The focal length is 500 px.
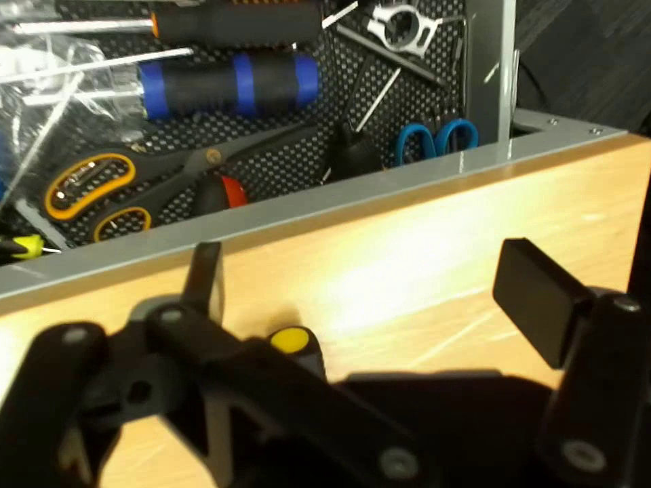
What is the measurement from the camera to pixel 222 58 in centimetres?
28.4

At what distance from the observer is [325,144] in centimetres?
35.6

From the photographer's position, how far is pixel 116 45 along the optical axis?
268 mm

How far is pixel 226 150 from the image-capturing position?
0.33m

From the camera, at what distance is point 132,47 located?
271mm

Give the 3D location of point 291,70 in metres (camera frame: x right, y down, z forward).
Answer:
(-0.020, -0.101, 0.289)

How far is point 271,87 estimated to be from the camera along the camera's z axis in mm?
285

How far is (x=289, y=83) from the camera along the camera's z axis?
0.29 metres

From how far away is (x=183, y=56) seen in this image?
0.28 metres

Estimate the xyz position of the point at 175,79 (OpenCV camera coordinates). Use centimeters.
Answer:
(-8.2, -9.0, 26.8)

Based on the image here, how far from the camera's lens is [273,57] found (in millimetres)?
288
